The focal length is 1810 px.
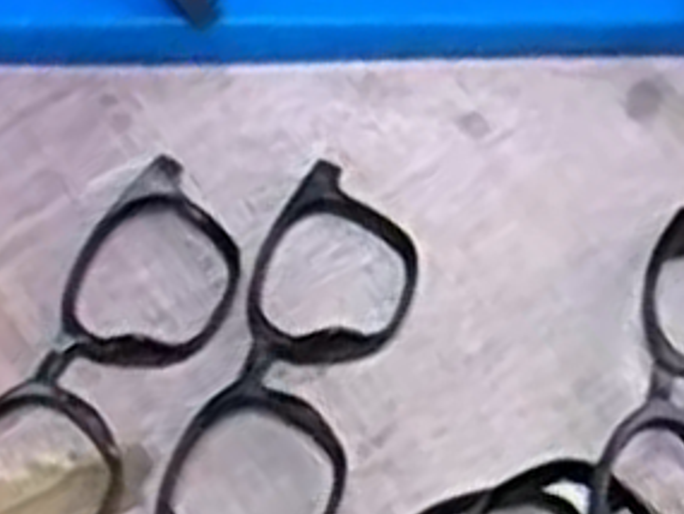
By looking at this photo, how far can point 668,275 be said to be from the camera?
0.541 m

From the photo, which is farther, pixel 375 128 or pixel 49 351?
pixel 375 128

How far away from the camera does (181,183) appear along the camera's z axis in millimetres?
546

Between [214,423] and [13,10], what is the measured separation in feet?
0.512

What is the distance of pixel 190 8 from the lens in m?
0.559

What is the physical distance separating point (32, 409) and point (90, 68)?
123mm

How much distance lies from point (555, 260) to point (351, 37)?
0.331ft

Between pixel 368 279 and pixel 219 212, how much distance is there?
0.052m

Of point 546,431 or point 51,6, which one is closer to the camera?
point 546,431

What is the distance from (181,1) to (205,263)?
87 millimetres

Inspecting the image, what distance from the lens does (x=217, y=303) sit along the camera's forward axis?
1.737 feet

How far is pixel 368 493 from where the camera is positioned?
0.499 m

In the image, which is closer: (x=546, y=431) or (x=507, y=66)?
(x=546, y=431)

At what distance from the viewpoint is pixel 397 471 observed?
1.653ft

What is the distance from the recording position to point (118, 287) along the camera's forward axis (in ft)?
1.743

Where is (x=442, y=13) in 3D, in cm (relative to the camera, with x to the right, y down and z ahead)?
(3.3, -7.9, 58.4)

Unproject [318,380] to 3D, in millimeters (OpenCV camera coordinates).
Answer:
(-7, 35, 516)

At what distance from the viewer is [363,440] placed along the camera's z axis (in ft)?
1.668

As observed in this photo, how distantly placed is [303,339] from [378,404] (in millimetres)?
29

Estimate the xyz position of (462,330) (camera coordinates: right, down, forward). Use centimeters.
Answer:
(3.5, 2.1, 53.0)

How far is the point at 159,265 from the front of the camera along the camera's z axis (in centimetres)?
53.4
